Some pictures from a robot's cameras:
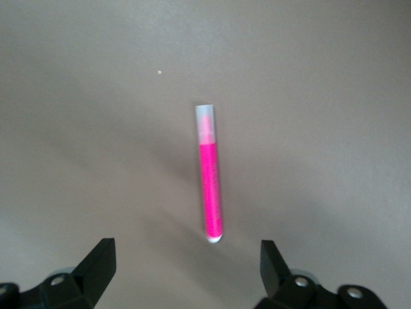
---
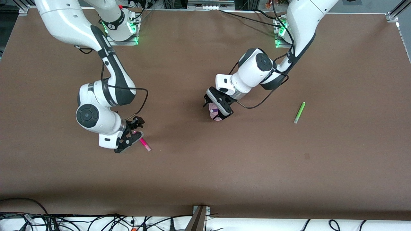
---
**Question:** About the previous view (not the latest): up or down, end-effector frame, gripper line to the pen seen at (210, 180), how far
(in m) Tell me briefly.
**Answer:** Shift 0.028 m up to line up.

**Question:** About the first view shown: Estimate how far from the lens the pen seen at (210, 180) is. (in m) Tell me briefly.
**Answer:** Roughly 0.233 m from the viewpoint.

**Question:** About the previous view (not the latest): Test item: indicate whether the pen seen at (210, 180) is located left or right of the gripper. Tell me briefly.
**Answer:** Right for the pen seen at (210, 180).

